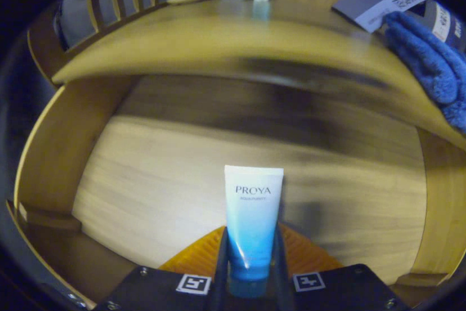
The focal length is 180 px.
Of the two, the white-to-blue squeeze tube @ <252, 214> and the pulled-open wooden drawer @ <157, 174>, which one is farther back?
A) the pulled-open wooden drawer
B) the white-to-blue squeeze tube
A
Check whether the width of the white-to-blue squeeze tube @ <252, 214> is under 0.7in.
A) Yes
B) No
B
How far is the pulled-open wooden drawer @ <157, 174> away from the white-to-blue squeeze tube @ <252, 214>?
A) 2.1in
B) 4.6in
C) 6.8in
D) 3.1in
B
